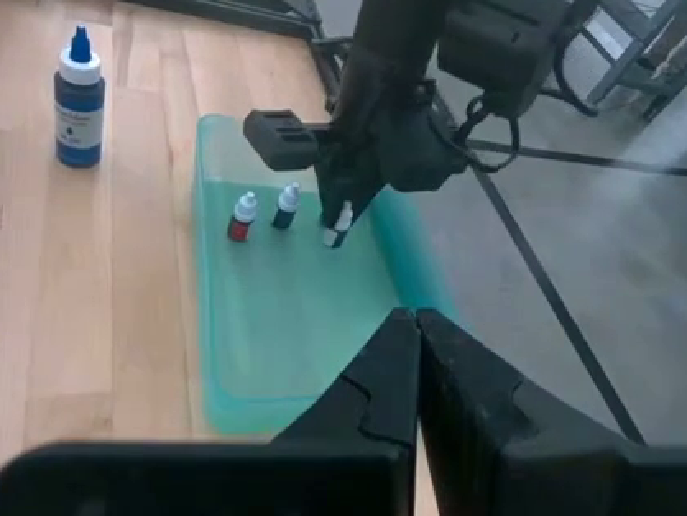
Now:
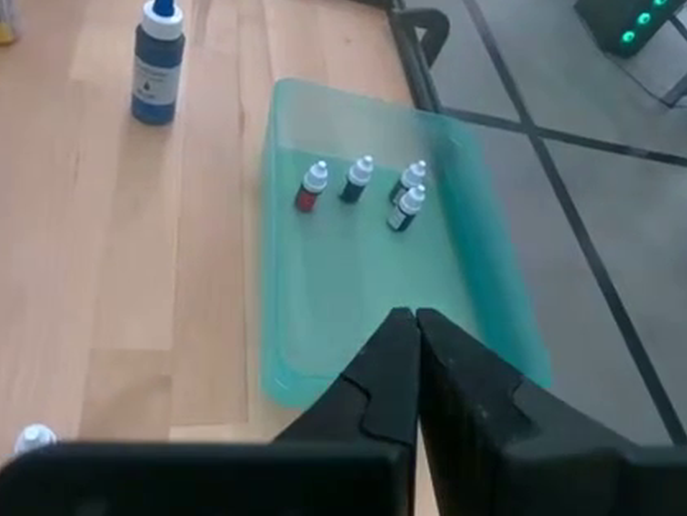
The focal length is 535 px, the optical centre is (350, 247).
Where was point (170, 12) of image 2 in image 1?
[87, 58]
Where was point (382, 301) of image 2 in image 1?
[323, 320]
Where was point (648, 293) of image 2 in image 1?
[585, 288]
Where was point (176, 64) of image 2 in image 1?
[98, 108]
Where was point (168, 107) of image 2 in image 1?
[93, 150]
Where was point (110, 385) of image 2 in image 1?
[50, 432]
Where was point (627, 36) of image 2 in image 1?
hidden
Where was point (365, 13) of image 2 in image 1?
[286, 45]
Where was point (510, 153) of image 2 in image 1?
hidden
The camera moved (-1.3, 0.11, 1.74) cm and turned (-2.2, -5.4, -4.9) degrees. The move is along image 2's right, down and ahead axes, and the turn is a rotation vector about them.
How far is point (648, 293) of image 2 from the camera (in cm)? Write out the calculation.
In image 1: (585, 288)
Lens distortion: small
With the camera's turn undone = (585, 288) rotated by (2.2, 5.4, 4.9) degrees = (643, 292)
Disparity in x = 643 − 648 = -5 px, too small to triangulate
Depth ≈ 201.2 cm
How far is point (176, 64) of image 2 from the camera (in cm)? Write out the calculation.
In image 1: (98, 108)
Lens distortion: small
With the camera's turn undone = (98, 108) rotated by (2.2, 5.4, 4.9) degrees = (168, 73)
Disparity in y = 73 − 64 = 9 px, too small to triangulate
Depth ≈ 40.5 cm
